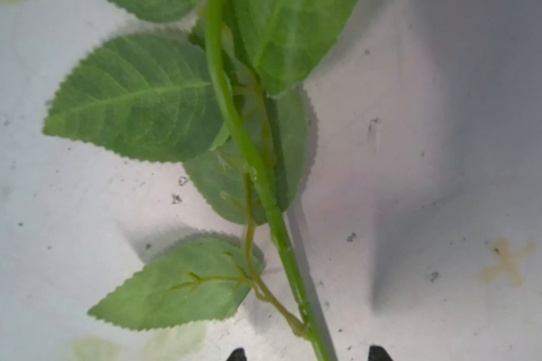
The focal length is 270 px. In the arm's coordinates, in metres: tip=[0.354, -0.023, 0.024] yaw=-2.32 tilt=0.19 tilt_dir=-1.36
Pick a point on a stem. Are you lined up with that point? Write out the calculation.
Stem: pixel (216, 46)
Spot straight below the gripper: (304, 321)
Error right in the picture ≈ -0.024 m
Error up in the picture ≈ 0.093 m
Picture right, in the arm's axes = (cos(yaw), sin(yaw)) = (cos(-2.32), sin(-2.32)) = (-0.681, -0.732)
Picture up, in the arm's axes = (-sin(yaw), cos(yaw)) = (0.732, -0.681)
Move = error right × picture right + error up × picture up = -0.024 × (-0.681, -0.732) + 0.093 × (0.732, -0.681) = (0.084, -0.046) m
New position = tip + move = (0.354, -0.023) + (0.084, -0.046) = (0.438, -0.069) m
Length of the move = √(0.084² + (-0.046)²) = 0.096 m
Lined up (within 0.02 m)? 0.096 ≥ 0.02, so no
